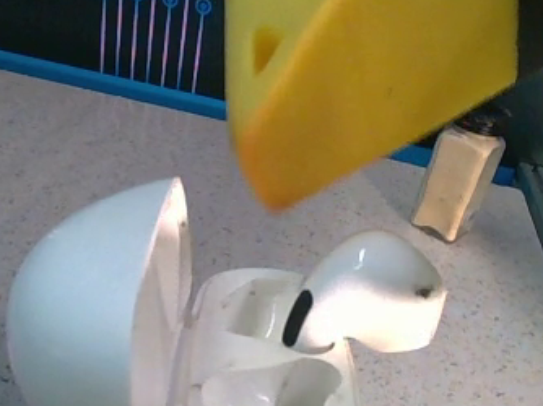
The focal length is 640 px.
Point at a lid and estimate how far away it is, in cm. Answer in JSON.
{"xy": [101, 288], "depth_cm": 5.8}
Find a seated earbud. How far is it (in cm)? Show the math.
Location: (376, 293)
Opposite edges: (300, 293), (445, 290)
Apparent size = sqrt((445 - 300)^2 + (293 - 290)^2) = 145 px
Actual size ≈ 1.7 cm
Distance = focal length * actual size / apparent size = 640 * 1.7 / 145 = 7.5 cm
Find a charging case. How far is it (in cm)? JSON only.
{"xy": [130, 369], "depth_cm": 5.4}
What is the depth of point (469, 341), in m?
0.406
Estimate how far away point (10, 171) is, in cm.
49.4
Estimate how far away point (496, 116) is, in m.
0.463
